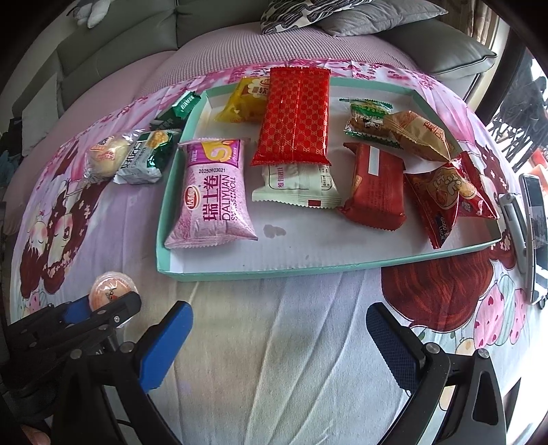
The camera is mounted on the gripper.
Q: what's the real distance the spot at (x=269, y=309) to the spot at (x=440, y=360)
A: Roughly 11.2cm.
Q: So how far is the spot at (x=122, y=252) from the spot at (x=386, y=281)?
A: Roughly 23.6cm.
Q: Depth estimate for the spot at (x=122, y=252), please.
A: Roughly 16.5cm.
Q: For the log: distance between the spot at (x=349, y=131) and the spot at (x=160, y=278)?
A: Roughly 21.6cm.
